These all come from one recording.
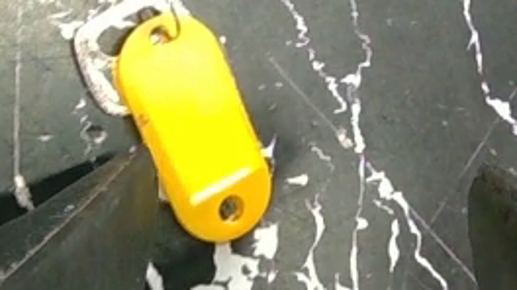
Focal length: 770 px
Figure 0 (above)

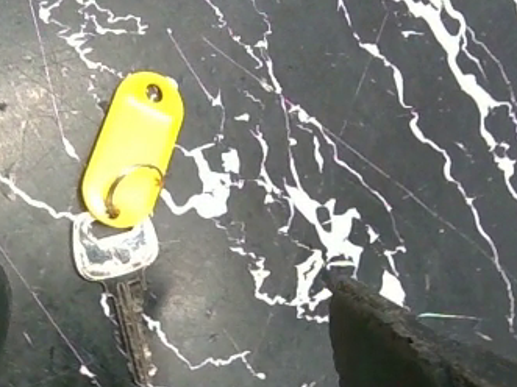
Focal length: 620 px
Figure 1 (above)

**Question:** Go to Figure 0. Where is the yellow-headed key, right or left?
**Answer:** Left.

